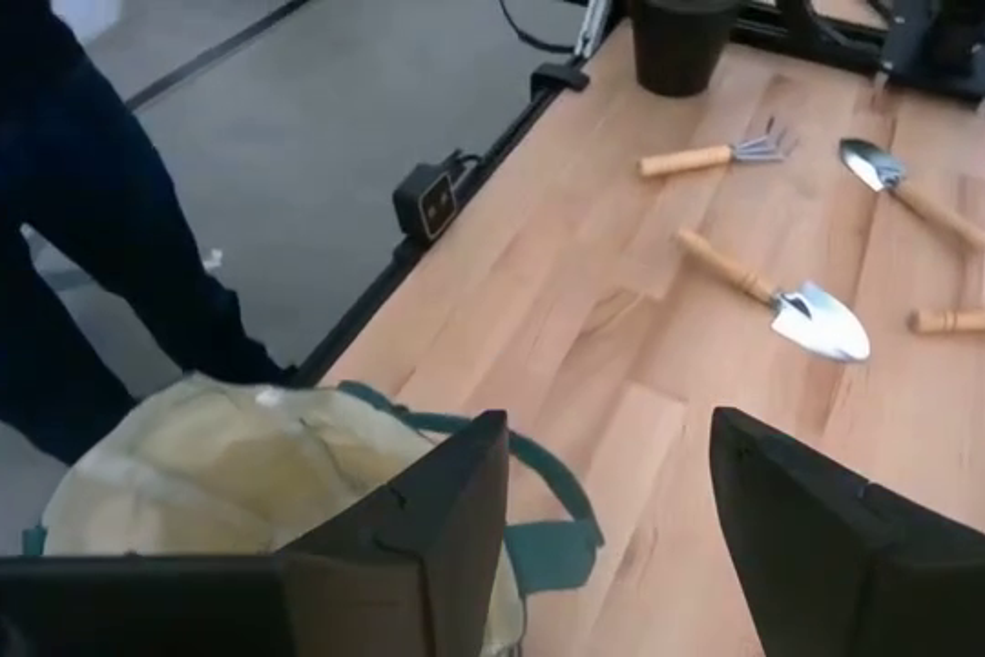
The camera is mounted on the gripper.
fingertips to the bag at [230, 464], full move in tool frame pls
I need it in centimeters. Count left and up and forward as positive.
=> [+17.3, -10.9, +15.5]
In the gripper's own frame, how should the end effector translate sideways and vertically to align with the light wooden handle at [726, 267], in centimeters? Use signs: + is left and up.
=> [-12.5, -6.1]
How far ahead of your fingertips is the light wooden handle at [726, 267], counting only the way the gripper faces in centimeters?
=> 36.2
